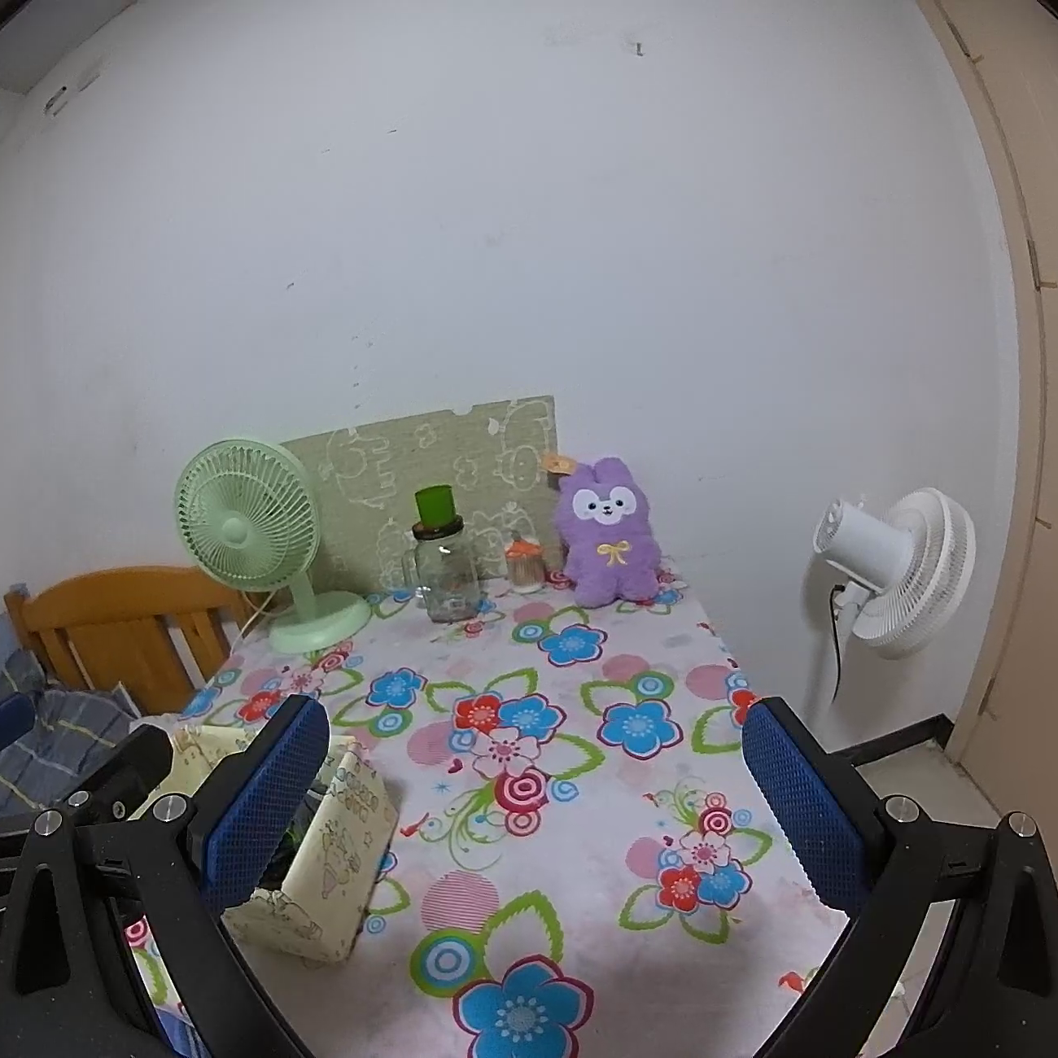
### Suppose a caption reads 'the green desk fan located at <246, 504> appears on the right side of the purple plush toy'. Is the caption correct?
no

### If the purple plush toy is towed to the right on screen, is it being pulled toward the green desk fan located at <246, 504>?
no

